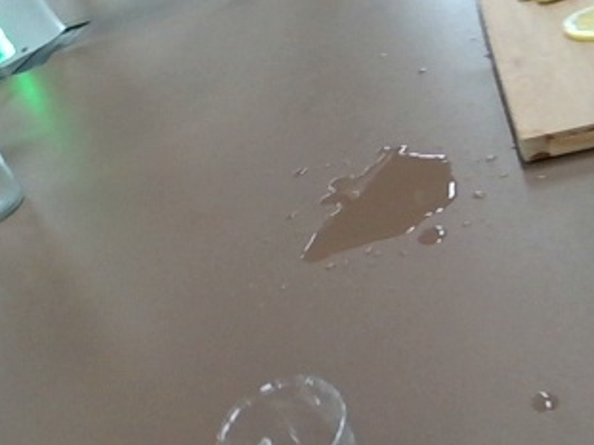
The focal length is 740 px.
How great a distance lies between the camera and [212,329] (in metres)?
0.421

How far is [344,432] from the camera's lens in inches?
10.09

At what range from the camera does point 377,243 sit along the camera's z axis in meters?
0.440

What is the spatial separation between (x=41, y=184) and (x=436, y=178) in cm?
41.3

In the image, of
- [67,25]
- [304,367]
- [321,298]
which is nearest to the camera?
[304,367]

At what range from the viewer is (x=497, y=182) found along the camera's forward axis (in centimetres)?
45.4

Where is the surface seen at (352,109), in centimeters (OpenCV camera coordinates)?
(4.6, -9.1, 61.6)

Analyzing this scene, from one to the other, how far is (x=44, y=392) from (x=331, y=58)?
447 millimetres

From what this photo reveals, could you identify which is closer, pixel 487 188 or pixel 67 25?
pixel 487 188

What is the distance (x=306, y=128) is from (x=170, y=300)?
21.7 cm

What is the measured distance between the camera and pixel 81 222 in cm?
61.3

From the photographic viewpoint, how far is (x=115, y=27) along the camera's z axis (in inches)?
47.09

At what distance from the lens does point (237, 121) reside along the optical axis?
0.681m

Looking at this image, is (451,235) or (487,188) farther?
(487,188)

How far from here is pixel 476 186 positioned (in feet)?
1.499

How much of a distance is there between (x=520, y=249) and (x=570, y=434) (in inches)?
5.08

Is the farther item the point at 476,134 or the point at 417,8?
the point at 417,8

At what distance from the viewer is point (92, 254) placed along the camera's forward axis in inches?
21.80

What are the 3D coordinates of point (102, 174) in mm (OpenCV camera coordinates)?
(-178, -43, 684)

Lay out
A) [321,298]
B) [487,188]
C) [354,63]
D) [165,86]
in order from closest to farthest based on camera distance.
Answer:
[321,298] → [487,188] → [354,63] → [165,86]

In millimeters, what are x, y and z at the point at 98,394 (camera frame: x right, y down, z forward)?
(-111, 96, 406)

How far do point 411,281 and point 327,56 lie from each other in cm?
40.1

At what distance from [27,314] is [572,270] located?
357 mm
